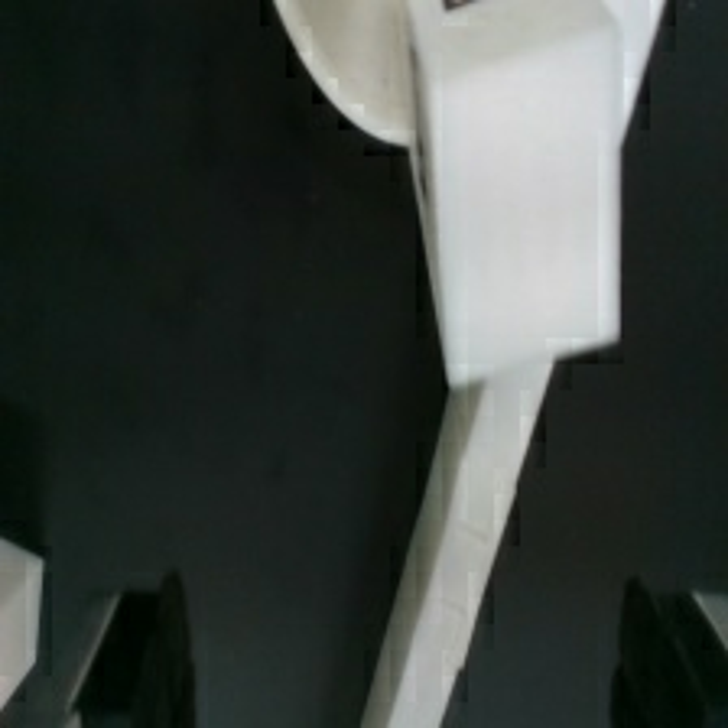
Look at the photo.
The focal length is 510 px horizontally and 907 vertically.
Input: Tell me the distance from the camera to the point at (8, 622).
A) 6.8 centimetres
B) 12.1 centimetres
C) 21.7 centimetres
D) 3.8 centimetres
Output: C
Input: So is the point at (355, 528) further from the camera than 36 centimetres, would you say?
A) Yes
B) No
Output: B
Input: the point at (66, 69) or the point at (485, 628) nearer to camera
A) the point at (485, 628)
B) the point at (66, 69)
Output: B
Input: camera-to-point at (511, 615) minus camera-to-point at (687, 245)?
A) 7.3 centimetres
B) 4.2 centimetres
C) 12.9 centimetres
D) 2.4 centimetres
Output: B
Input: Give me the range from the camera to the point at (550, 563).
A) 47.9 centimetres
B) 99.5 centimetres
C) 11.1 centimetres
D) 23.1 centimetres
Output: D
